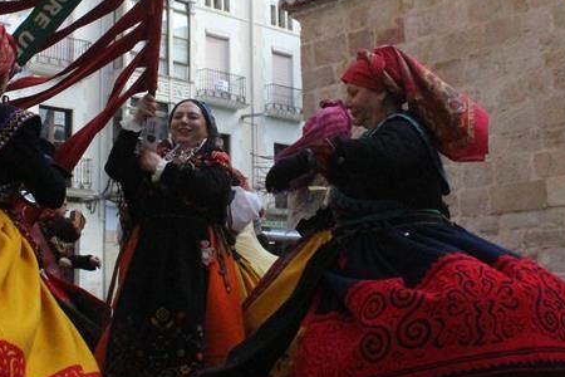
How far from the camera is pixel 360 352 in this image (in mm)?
3037

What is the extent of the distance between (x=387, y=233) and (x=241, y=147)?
3276cm

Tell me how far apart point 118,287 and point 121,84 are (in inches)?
41.3

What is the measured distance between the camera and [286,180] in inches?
150

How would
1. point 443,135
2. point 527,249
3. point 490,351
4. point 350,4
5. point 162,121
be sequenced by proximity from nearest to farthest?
1. point 490,351
2. point 443,135
3. point 162,121
4. point 527,249
5. point 350,4

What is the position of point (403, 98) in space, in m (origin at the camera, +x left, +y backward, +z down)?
(-0.42, -3.51, -0.31)

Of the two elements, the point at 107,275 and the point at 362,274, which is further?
the point at 107,275

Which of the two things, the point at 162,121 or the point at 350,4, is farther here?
the point at 350,4

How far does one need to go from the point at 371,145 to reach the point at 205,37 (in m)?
33.4

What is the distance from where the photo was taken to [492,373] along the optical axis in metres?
2.92

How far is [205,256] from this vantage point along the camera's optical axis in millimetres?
4169

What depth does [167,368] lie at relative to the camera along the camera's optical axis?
3929mm

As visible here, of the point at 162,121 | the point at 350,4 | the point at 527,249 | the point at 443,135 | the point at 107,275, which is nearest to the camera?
the point at 443,135

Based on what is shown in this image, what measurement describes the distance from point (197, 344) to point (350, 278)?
3.19 ft

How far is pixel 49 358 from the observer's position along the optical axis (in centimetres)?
314

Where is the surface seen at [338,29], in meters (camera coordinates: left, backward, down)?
(-0.66, -11.70, -1.87)

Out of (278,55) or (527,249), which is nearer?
(527,249)

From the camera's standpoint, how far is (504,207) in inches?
393

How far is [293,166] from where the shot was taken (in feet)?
12.2

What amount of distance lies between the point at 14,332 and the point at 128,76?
6.99 ft

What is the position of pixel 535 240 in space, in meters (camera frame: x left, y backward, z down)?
(-2.43, -9.74, 0.50)

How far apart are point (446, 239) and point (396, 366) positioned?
489 mm

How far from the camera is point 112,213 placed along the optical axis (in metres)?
33.1
